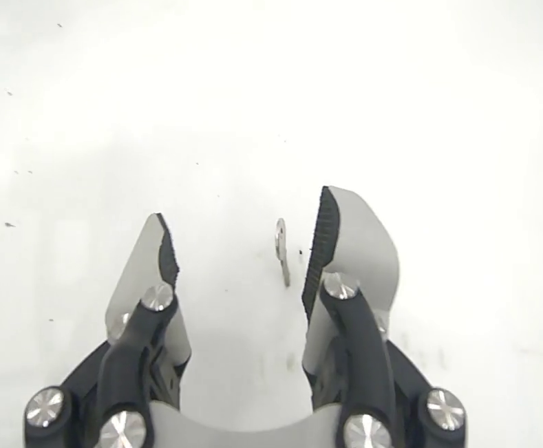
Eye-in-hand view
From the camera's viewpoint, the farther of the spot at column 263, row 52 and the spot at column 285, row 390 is the spot at column 263, row 52.
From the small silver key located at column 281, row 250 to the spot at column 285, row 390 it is 0.06m.
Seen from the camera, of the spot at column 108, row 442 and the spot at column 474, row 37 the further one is the spot at column 474, row 37.
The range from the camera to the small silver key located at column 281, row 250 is 0.16m.
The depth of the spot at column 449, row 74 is 0.21m.
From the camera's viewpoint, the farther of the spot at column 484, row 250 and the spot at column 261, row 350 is the spot at column 484, row 250.
